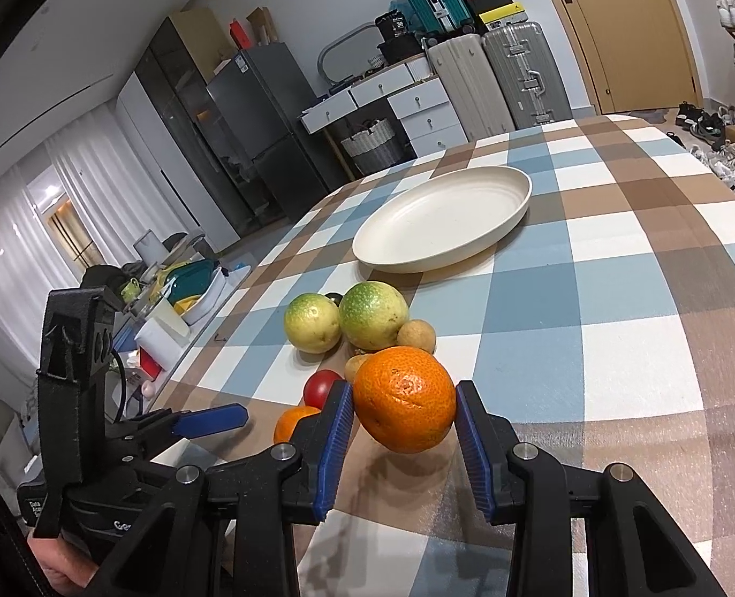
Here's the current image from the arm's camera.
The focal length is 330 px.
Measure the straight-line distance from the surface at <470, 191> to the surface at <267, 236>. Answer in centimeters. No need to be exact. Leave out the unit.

268

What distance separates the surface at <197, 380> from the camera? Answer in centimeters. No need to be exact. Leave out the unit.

36

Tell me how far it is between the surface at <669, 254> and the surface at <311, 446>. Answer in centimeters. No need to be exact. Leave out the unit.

25

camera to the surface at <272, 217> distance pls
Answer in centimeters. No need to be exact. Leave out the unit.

283

